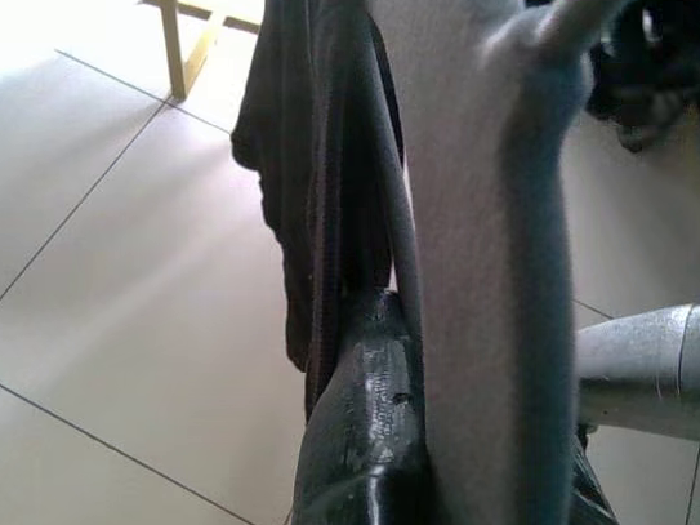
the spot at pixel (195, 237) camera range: 90 cm
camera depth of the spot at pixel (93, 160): 92 cm
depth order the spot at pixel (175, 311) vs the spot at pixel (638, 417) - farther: the spot at pixel (175, 311)
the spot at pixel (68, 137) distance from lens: 93 cm
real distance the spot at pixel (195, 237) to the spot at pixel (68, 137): 30 cm
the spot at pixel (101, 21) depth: 103 cm
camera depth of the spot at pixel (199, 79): 102 cm
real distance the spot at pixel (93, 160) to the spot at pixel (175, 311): 32 cm
